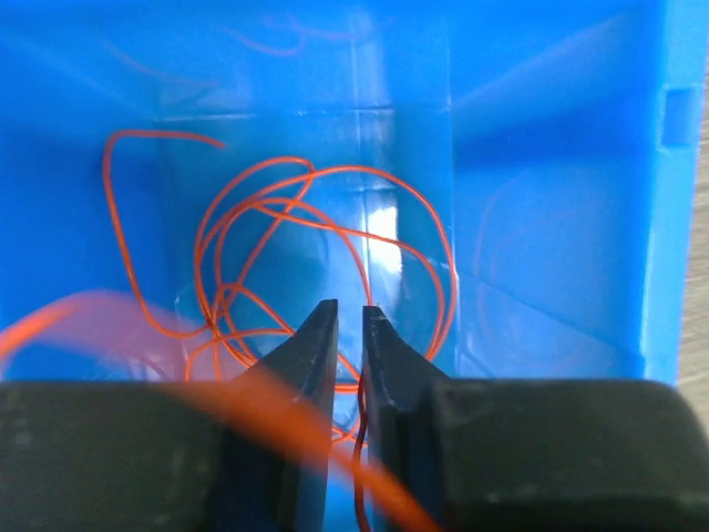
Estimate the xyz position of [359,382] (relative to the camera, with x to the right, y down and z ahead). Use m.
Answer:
(0.002, 0.055, 0.204)

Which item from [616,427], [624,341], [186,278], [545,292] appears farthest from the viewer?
[186,278]

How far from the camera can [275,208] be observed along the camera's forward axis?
0.186 metres

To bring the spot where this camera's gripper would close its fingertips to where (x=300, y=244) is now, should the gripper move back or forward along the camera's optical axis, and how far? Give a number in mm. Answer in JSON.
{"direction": "forward", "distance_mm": 41}

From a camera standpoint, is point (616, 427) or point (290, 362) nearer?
point (616, 427)

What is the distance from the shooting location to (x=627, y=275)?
10.0 cm

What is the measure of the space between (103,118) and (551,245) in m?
0.133

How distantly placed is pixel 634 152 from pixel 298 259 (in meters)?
0.132

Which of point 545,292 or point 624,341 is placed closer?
point 624,341

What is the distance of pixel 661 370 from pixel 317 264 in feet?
0.431

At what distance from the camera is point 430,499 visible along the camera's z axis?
0.137 ft

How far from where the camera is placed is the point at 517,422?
33 mm

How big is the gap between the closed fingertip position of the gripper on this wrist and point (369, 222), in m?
0.058

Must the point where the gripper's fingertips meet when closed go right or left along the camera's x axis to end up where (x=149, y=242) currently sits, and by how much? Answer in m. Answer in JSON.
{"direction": "left", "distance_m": 0.071}

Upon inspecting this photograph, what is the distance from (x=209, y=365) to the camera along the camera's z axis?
0.192m

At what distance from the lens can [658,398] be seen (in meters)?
0.035

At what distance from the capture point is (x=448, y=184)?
193 millimetres

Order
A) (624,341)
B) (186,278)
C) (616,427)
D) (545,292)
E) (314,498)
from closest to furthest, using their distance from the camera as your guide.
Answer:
(616,427) < (314,498) < (624,341) < (545,292) < (186,278)

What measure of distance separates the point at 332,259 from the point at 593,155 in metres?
0.114

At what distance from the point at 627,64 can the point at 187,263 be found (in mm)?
164

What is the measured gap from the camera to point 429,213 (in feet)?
0.643

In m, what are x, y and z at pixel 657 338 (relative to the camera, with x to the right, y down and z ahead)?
(0.069, 0.017, 0.098)

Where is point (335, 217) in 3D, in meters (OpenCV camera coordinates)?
(-0.009, -0.021, 0.191)

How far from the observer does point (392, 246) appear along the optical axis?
0.197 metres

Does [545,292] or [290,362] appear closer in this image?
[290,362]

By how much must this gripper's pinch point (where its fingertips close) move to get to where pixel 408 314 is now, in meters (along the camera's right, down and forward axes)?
(0.027, 0.005, 0.055)

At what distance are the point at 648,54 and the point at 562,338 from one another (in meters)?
0.075
